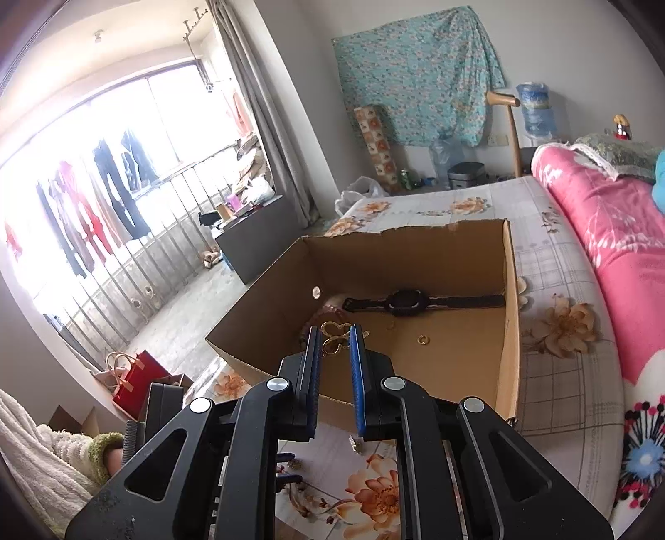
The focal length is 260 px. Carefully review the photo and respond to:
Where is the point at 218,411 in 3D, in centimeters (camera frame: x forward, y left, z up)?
(6.6, 3.9, -4.4)

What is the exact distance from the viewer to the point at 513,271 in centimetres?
16.7

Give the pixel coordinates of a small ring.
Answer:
(423,340)

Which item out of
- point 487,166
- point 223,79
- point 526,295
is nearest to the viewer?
point 526,295

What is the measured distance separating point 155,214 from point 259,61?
1642 millimetres

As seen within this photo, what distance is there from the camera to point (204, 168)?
7.344 feet

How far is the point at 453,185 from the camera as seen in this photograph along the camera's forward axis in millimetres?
1526

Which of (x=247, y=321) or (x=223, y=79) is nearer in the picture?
(x=247, y=321)

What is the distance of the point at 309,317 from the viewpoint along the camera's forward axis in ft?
1.304

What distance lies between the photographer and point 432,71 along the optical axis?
1.336 meters

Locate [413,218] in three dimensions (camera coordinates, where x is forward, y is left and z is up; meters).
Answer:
(0.562, -0.170, 0.127)

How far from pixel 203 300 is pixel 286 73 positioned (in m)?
1.812

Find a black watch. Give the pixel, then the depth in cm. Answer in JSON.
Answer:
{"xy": [405, 301], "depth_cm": 32.8}

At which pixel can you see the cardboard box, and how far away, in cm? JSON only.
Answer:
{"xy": [457, 332], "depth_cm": 27.1}

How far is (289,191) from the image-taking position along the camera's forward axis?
1.868 m

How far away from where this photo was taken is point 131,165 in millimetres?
1378

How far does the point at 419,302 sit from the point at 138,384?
1.307m

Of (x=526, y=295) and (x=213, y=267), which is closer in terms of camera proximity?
(x=526, y=295)

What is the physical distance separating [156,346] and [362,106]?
98.56 inches

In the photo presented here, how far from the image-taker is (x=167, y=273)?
2.107 m
